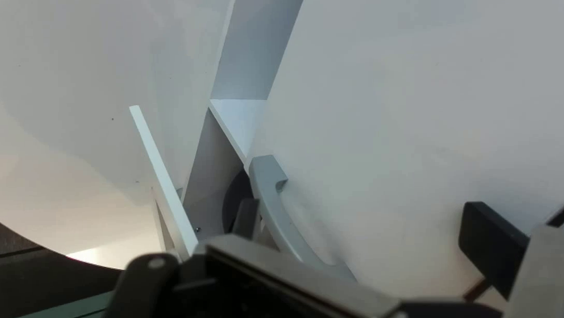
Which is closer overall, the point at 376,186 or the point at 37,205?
the point at 376,186

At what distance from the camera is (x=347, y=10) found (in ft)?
0.708

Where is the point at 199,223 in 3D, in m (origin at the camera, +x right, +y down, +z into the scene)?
(-0.106, 0.084, 0.493)

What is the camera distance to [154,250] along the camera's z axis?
2.157ft

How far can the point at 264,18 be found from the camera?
0.361 metres

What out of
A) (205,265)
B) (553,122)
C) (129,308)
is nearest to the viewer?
(129,308)

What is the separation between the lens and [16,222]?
1.570 feet

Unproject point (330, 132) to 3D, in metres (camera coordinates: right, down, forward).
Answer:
(0.030, -0.016, 0.236)

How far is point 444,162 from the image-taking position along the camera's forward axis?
0.172m

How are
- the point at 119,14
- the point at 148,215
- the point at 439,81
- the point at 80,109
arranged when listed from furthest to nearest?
1. the point at 148,215
2. the point at 80,109
3. the point at 119,14
4. the point at 439,81

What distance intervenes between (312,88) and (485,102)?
0.374ft

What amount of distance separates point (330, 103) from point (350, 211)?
6.7 cm

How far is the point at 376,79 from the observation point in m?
0.201

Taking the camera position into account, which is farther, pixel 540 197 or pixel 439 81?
pixel 439 81

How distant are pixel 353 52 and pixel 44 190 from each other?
0.421 m

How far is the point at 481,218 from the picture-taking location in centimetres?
13.9

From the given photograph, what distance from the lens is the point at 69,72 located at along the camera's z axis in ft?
1.246

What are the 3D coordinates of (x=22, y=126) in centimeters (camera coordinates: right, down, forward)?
(-26.4, -3.3, 39.5)

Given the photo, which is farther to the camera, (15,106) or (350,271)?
(15,106)

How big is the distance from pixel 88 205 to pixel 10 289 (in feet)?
5.186

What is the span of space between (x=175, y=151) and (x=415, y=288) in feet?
1.297

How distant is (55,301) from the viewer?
6.111 feet

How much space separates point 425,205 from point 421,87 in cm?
5.6
